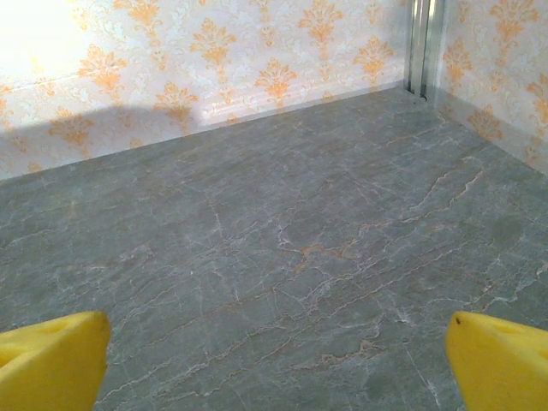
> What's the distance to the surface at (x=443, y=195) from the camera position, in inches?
10.9 in, roughly.
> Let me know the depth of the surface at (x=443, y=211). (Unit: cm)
Looks like 26.1 cm.
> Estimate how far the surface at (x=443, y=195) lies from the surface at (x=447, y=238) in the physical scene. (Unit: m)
Roughly 0.051 m in a straight line.
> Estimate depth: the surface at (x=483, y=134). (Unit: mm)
Somewhere near 414 mm.
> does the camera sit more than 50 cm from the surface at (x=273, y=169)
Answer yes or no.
no
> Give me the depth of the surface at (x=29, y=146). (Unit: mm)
Roughly 448 mm.
